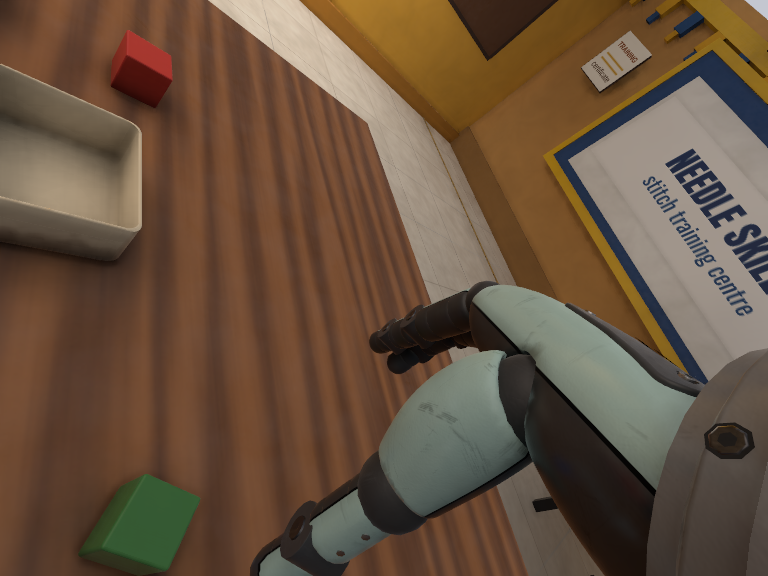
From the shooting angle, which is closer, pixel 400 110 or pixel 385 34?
pixel 385 34

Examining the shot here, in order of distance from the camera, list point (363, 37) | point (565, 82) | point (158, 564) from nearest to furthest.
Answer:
point (158, 564) → point (363, 37) → point (565, 82)

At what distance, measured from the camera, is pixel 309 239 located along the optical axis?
1.744ft

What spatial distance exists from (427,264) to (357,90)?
1910mm

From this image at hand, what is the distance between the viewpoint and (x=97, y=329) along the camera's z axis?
11.01 inches

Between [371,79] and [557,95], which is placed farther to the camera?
[557,95]

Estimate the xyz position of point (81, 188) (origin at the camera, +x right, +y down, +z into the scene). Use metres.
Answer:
(-0.257, -0.084, 0.317)

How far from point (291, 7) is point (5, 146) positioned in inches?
148.64

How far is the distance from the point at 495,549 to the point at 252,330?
0.453m

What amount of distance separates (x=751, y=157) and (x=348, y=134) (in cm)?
435.1

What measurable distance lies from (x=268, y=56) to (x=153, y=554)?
0.770 m

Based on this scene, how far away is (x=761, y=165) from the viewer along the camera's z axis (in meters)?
3.335

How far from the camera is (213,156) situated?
0.462 m

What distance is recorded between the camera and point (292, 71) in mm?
752

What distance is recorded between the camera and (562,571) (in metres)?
2.211

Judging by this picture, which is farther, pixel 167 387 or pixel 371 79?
pixel 371 79

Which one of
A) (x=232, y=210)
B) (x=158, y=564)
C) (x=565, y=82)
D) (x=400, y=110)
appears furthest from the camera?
(x=565, y=82)

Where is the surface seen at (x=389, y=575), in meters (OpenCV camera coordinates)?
(0.005, 0.286, 0.371)

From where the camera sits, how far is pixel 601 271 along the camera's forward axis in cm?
412.5

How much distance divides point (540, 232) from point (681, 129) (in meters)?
1.635

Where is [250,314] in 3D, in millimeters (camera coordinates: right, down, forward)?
(-140, 28, 392)

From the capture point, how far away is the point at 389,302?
61.6 centimetres

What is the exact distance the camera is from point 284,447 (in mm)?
350
